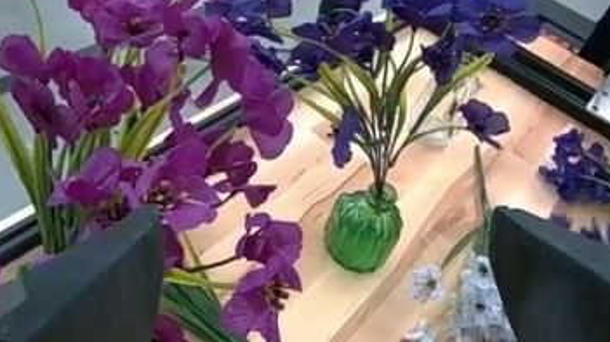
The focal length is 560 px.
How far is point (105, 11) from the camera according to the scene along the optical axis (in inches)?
9.29

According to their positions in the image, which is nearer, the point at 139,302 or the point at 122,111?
the point at 139,302

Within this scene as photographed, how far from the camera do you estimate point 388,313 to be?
0.52 meters

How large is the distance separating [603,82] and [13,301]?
92.6 centimetres

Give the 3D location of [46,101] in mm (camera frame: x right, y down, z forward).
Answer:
(-104, -28, 218)

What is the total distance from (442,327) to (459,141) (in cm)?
26.8

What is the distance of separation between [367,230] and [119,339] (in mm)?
439

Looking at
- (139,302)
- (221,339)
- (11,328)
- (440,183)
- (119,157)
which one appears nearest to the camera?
(11,328)

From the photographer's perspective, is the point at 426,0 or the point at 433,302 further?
the point at 433,302

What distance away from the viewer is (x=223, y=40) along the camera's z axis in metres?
0.22

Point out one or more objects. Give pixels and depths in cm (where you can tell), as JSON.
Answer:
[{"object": "green vase", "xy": [364, 228], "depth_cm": 51.4}, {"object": "magenta bouquet", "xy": [136, 144]}]

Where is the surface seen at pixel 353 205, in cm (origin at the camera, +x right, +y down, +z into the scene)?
(4.3, 3.1, 51.9)

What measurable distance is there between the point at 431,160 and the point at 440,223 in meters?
0.09

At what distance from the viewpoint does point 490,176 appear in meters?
0.68

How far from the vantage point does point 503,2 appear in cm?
26.0

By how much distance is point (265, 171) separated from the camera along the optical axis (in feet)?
1.96

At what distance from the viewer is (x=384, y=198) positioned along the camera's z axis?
505mm

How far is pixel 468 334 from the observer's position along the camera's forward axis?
51.0 cm
